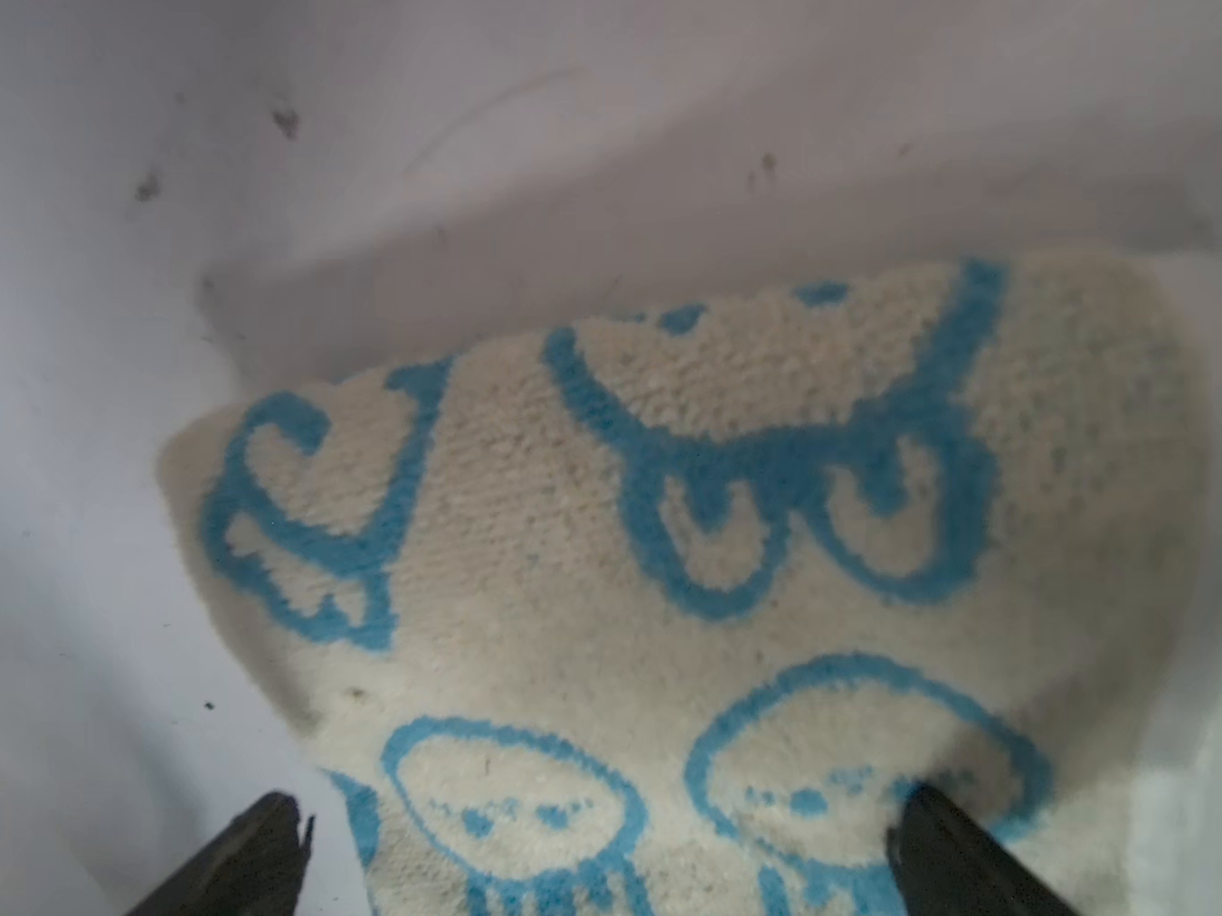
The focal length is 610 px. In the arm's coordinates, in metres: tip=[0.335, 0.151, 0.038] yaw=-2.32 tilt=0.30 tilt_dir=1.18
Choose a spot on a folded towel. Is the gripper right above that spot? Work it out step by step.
Folded towel: pixel (675, 503)
Where the gripper would land: (611, 793)
Gap right in the image ~ 0.005 m
Gap up in the image ~ 0.049 m
Image right, in the arm's axes = (cos(yaw), sin(yaw)) = (cos(-2.32), sin(-2.32)) = (-0.681, -0.732)
Image up, in the arm's axes = (-sin(yaw), cos(yaw)) = (0.732, -0.681)
Move = gap right * image right + gap up * image up = 0.005 * (-0.681, -0.732) + 0.049 * (0.732, -0.681) = (0.032, -0.037) m
Goal = tip + move = (0.335, 0.151) + (0.032, -0.037) = (0.367, 0.114) m
Distance to move = sqrt(0.032**2 + (-0.037)**2) = 0.049 m
Lined up (within 0.02 m)? 0.049 >= 0.02, so no
